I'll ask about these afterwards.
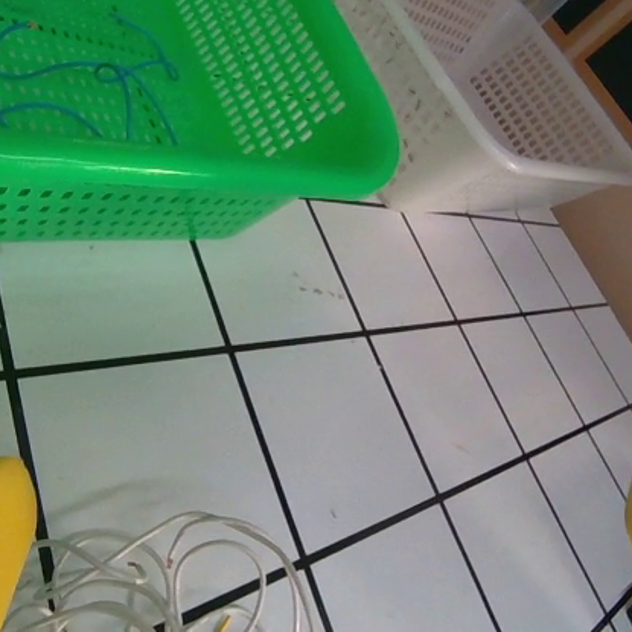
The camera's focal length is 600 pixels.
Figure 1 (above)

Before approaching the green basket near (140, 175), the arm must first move 6 cm to the left and 2 cm up.
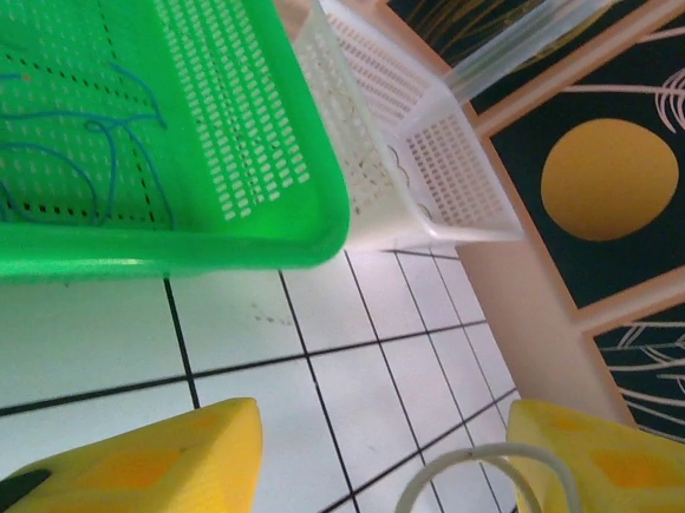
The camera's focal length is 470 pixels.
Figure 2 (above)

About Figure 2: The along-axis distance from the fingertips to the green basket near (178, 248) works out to 9 cm.
